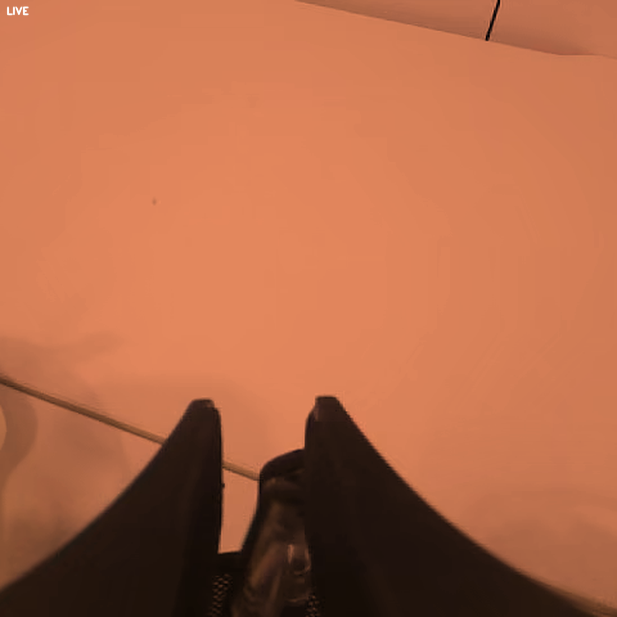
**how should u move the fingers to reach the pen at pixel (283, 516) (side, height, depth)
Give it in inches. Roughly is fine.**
0 to the right / 1 down / 0 forward

